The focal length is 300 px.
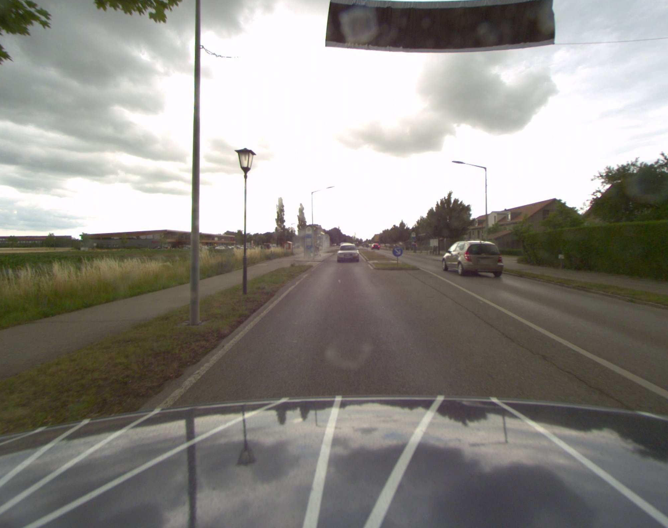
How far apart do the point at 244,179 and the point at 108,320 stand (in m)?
4.82

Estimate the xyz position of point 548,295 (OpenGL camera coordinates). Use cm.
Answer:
(654, -94, -918)

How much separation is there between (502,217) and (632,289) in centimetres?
6663

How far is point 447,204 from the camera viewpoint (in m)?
32.4

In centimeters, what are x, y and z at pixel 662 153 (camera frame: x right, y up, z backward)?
(1820, 613, -1606)

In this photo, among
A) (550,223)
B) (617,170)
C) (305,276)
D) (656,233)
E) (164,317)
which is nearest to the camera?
(164,317)

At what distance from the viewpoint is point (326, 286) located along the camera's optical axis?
37.9 ft

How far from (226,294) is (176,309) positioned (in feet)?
6.32

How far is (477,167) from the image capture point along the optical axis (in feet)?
59.8

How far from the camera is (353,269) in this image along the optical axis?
17.8 metres

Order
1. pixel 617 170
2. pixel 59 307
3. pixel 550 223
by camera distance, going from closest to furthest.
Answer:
pixel 59 307 → pixel 617 170 → pixel 550 223

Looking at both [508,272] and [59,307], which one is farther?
[508,272]

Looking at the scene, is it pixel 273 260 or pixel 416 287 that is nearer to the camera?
pixel 416 287

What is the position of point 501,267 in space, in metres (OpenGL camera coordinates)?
(6.48, -0.12, -11.63)

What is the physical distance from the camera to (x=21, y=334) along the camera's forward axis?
638 cm

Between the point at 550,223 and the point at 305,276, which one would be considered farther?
the point at 550,223

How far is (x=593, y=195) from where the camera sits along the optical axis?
64.8ft

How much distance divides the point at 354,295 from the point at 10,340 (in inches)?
300

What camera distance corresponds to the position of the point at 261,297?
30.0ft

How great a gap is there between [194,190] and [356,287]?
21.7 ft

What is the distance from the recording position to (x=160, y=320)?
22.8 ft

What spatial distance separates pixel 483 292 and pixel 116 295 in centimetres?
1177

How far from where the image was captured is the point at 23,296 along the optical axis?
776 cm
